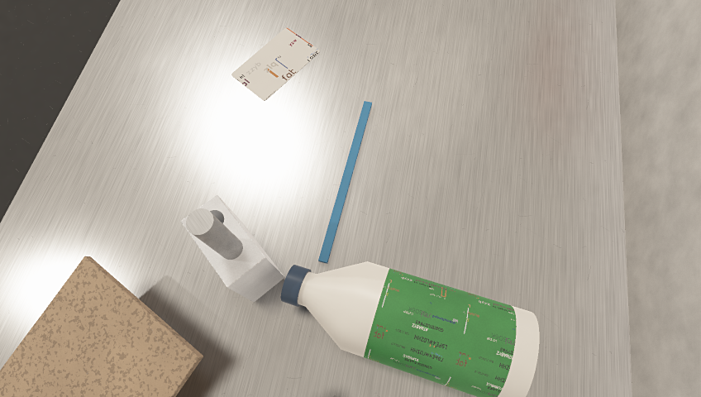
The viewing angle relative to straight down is 22°.
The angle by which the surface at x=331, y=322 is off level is 52°.
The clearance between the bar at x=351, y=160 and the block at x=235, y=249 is 1.3 in.
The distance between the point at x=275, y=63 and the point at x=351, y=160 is 5.8 in.
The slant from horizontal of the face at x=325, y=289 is 31°.
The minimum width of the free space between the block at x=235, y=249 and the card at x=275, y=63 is 5.3 in.
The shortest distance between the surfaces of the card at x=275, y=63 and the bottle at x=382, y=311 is 7.5 in.
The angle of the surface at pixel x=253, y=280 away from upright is 0°.
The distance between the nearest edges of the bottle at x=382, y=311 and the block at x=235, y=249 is 0.5 in.
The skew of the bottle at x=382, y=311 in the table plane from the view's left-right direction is 18°.
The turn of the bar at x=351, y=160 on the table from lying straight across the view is 76°.
